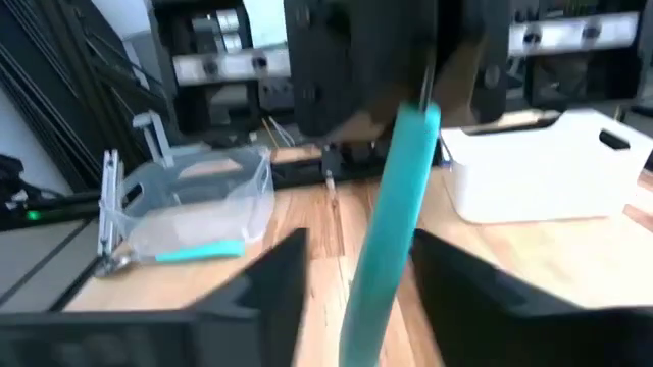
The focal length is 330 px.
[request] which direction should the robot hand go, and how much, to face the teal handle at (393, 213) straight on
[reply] right: 0.003 metres / up: 0.023 metres
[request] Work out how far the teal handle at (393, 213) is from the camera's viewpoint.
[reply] 0.075 metres
